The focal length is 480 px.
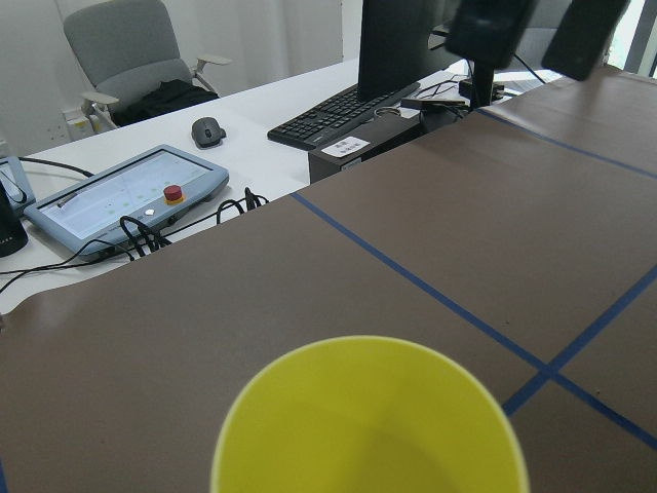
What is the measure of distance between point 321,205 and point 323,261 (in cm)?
11.7

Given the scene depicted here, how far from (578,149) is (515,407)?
1.634 ft

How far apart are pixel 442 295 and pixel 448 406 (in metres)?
0.364

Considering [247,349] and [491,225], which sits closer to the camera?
[247,349]

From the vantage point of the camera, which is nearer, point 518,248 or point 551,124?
point 518,248

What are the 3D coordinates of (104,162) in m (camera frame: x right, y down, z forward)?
(-0.470, -0.180, 0.999)

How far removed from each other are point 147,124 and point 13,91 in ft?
4.196

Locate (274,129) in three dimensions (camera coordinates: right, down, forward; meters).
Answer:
(-0.119, -0.263, 1.056)

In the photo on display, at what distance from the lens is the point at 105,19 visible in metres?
1.797

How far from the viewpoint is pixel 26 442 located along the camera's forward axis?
383 millimetres

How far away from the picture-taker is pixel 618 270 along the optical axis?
51.0 cm

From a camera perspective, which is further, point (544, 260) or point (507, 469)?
point (544, 260)

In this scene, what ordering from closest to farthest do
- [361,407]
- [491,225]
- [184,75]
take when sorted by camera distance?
[361,407], [491,225], [184,75]

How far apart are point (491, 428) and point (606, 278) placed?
45.1 centimetres

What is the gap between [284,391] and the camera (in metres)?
0.143

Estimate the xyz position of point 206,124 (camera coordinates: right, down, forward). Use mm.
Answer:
(-267, -272, 1048)

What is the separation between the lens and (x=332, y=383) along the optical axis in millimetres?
149

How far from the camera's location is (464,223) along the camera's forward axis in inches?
23.26

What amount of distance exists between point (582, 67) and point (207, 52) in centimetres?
249.9

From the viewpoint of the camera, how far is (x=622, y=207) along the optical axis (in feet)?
1.968

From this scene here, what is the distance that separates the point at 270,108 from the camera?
119.8 centimetres

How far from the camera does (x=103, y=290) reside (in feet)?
1.723

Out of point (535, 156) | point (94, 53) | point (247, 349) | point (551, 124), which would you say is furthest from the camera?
point (94, 53)
